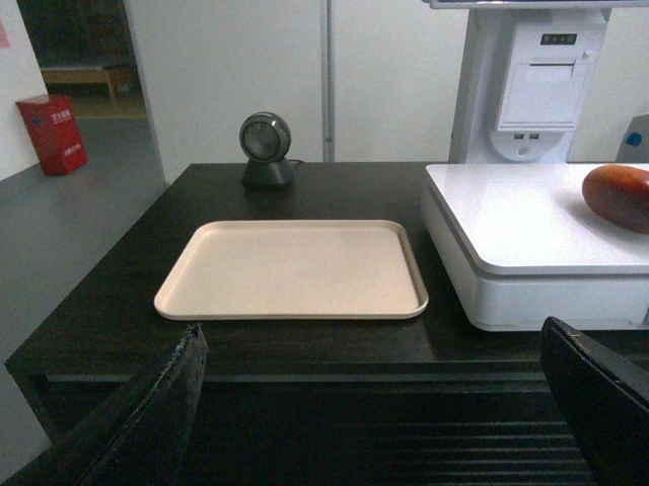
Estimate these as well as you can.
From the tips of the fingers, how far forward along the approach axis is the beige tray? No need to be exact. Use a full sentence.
The remaining forward travel before the fingers are even with the beige tray is 0.35 m.

